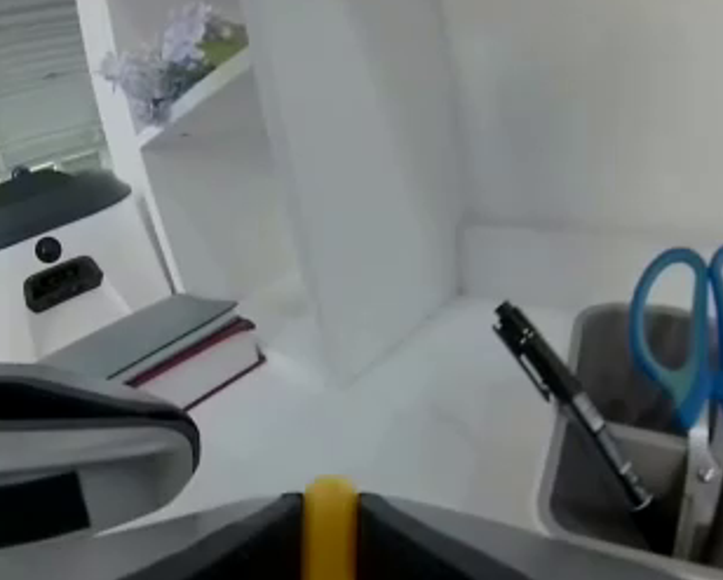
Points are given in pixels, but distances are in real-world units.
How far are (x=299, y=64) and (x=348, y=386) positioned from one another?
242 mm

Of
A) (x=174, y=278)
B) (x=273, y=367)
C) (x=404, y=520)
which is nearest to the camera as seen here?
(x=404, y=520)

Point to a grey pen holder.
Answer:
[656, 482]

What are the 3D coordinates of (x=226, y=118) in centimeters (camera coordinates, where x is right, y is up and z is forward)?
(-14.1, 18.7, 34.8)

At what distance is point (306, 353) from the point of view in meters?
0.340

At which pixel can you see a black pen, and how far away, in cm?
[566, 402], 12.9 cm

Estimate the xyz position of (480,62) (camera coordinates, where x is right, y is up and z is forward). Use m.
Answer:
(0.127, 0.241, 0.340)

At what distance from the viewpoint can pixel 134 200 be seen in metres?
0.772

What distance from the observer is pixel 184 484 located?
0.295ft

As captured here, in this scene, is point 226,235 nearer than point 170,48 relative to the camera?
No

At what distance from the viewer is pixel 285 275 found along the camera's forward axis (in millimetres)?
549

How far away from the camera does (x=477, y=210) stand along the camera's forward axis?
0.402 m

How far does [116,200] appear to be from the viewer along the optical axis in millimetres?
695

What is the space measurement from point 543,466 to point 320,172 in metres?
0.211

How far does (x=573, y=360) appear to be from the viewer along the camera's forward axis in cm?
15.1

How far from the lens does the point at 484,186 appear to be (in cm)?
38.9

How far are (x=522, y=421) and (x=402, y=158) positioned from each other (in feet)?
0.766

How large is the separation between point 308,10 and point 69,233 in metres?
0.693

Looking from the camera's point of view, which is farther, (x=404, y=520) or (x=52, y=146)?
(x=52, y=146)
